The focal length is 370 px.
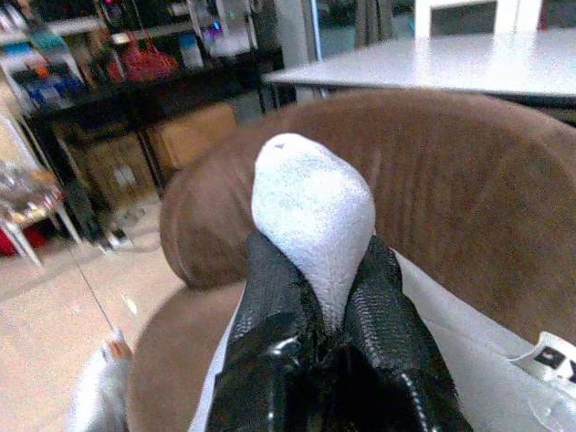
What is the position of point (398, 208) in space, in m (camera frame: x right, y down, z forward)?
(0.200, -0.013, 0.670)

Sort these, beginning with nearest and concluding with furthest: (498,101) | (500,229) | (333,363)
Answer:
1. (333,363)
2. (500,229)
3. (498,101)

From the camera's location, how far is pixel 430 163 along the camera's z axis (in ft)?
2.067

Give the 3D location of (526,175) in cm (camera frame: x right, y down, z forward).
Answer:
(32.7, -5.5, 50.6)

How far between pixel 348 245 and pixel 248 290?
0.065 ft

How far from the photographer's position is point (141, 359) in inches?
27.94

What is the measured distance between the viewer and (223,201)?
80.8cm

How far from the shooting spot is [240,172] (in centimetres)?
81.4

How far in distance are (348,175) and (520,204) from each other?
1.690ft

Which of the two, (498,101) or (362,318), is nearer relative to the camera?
(362,318)

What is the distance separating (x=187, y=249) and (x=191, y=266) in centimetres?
4.0

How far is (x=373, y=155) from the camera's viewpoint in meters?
0.704

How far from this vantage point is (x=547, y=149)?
1.675 feet

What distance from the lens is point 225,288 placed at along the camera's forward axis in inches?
33.15

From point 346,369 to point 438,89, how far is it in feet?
2.459

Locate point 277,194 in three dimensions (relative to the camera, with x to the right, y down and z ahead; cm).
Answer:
(-0.2, -0.4, 7.5)

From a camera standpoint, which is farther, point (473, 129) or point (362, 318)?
point (473, 129)

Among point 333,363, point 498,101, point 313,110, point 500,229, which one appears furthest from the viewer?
point 313,110

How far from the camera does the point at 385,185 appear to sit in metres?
0.686

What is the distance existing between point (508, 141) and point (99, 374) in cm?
83.2

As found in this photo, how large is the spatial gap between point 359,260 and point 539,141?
0.583m

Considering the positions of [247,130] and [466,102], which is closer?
[466,102]

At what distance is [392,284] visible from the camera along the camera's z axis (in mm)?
66
